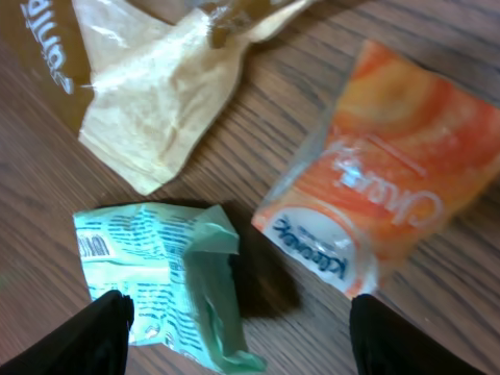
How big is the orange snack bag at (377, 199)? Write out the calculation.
Actual span ≈ 7.2 cm
Edge pixels: (325, 280), (453, 83)
Apparent span = sqrt((453 - 325)^2 + (280 - 83)^2) = 235 px
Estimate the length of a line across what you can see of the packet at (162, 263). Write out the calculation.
Actual span ≈ 7.0 cm
Edge pixels: (150, 204), (182, 354)
Apparent span = sqrt((182 - 150)^2 + (354 - 204)^2) = 153 px
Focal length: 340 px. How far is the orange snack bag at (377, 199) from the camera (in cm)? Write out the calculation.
Depth = focal length * actual span / apparent span = 340 * 7.2 / 235 = 10.4 cm
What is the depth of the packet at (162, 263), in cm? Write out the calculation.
Depth = focal length * actual span / apparent span = 340 * 7.0 / 153 = 15.6 cm
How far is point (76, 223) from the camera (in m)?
0.187
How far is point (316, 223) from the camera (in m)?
0.111
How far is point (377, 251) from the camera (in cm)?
10.4
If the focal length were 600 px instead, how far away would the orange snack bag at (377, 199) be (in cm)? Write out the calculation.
Depth = focal length * actual span / apparent span = 600 * 7.2 / 235 = 18.4 cm
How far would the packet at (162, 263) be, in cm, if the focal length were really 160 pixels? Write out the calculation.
Depth = focal length * actual span / apparent span = 160 * 7.0 / 153 = 7.3 cm
